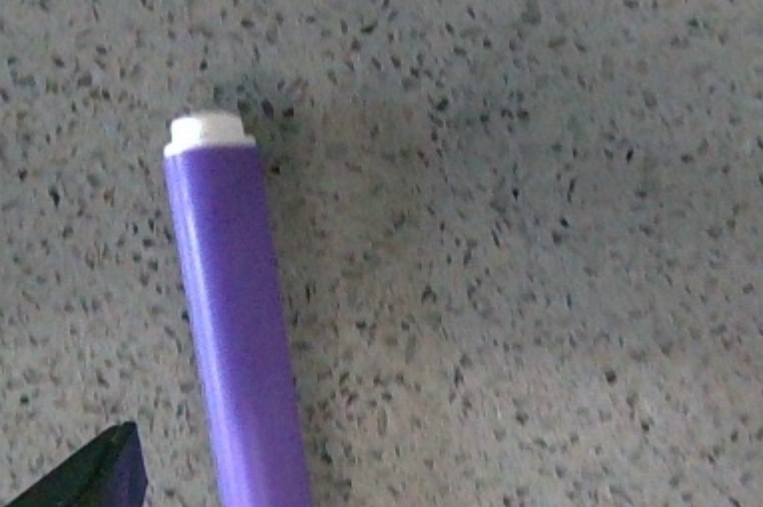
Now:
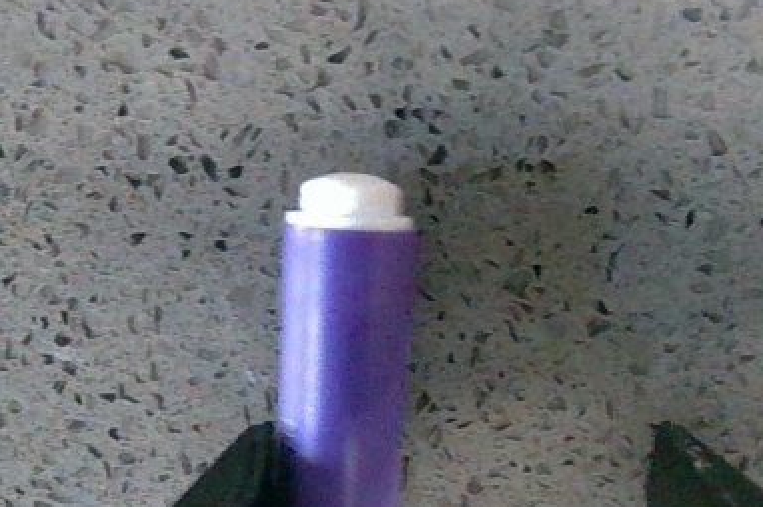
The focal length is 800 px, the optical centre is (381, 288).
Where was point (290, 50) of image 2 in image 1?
[333, 23]
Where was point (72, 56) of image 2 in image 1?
[166, 24]
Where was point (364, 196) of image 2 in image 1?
moved
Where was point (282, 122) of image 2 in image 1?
[325, 77]
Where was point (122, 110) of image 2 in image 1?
[203, 65]
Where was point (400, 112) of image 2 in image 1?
[414, 72]
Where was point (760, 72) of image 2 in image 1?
[681, 47]
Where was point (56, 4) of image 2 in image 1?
out of view
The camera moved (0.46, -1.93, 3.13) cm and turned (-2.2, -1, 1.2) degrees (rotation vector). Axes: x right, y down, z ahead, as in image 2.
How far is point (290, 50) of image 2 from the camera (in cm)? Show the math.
In image 1: (333, 23)
Lens distortion: small
Corrected for the turn = (333, 23) rotated by (2.2, 1, -1.2) degrees = (341, -10)
Shift in y = -10 − 50 = -60 px
Pixels from centre = -10 − 288 = -298 px
Depth = (focal length × move down − pixels from centre × move ahead) ÷ shift = (800 × (-1.93) − (-298) × 3.13) ÷ (-60) = (-1544 − (-932.74)) ÷ (-60) = -611.26 ÷ (-60) = 10.2 cm
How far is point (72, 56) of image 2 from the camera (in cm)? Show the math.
In image 1: (166, 24)
Lens distortion: small
Corrected for the turn = (166, 24) rotated by (2.2, 1, -1.2) degrees = (172, -5)
Shift in x = 172 − 72 = 100 px
Pixels from centre = 172 − 381 = -209 px
Depth = (focal length × move right − pixels from centre × move ahead) ÷ shift = (800 × 0.46 − (-209) × 3.13) ÷ 100 = (368 − (-654.17)) ÷ 100 = 1022.17 ÷ 100 = 10.2 cm
